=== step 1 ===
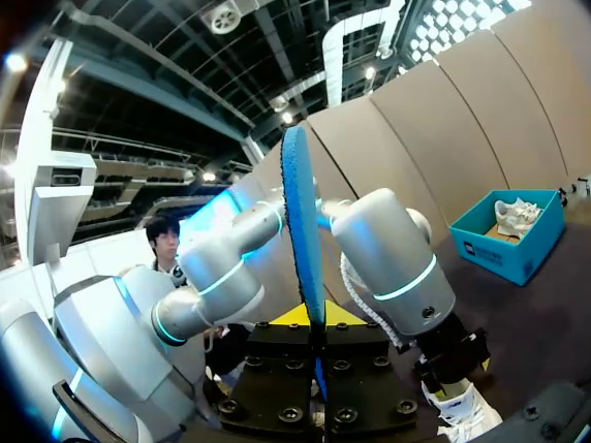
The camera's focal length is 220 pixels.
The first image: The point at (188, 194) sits 6.06 meters from the camera.
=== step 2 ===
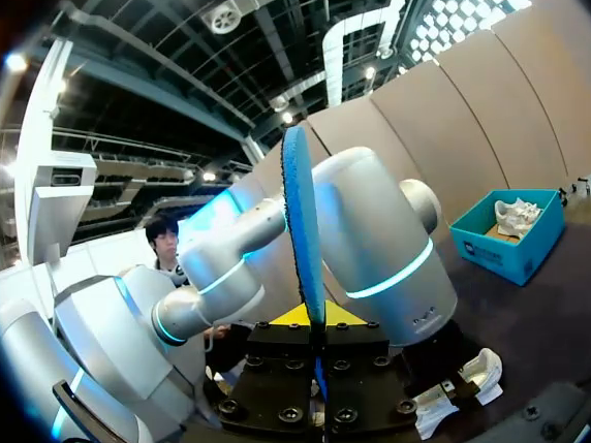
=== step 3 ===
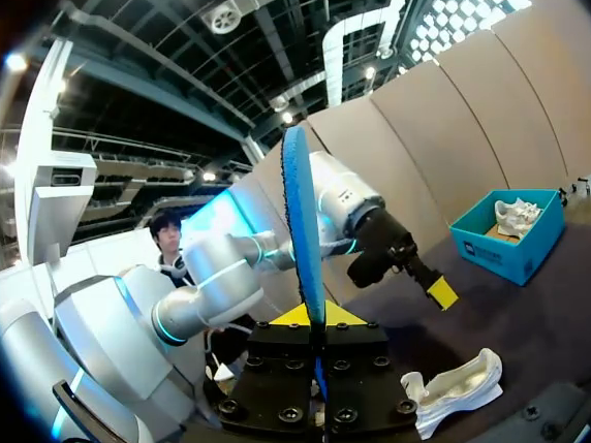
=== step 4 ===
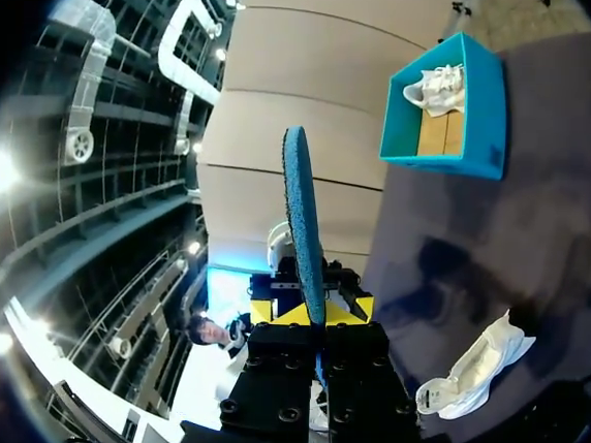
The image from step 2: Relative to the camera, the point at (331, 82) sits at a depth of 4.77 meters.
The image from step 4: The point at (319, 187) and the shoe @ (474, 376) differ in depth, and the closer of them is the shoe @ (474, 376).
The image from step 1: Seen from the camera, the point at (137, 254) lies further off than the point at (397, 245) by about 2.15 meters.
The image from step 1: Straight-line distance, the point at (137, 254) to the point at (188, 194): 4.05 meters.
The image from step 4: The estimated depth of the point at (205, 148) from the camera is 1.52 meters.
